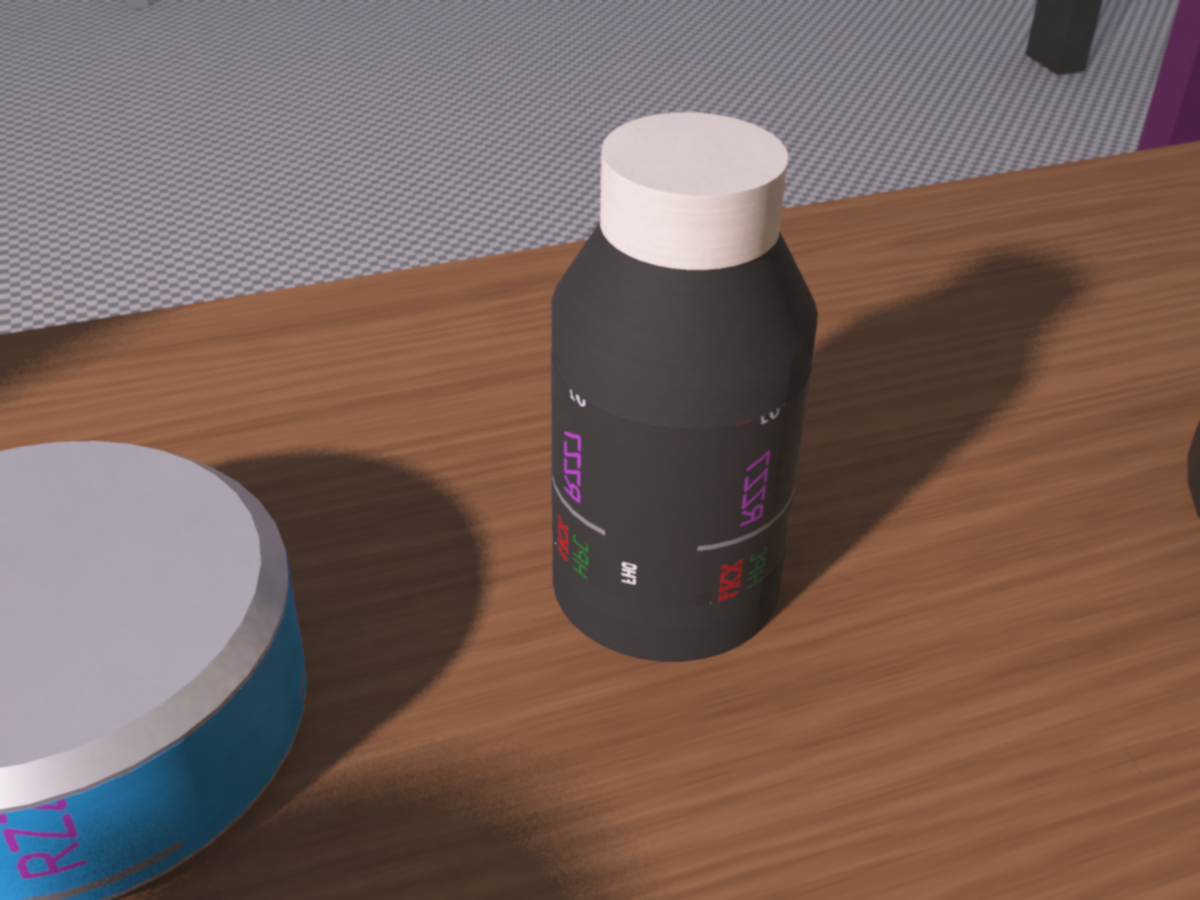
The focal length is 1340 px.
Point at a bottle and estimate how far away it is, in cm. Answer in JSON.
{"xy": [679, 392], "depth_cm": 21.7}
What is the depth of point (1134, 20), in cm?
284.9
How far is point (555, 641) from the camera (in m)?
0.260
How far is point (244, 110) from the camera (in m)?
2.413
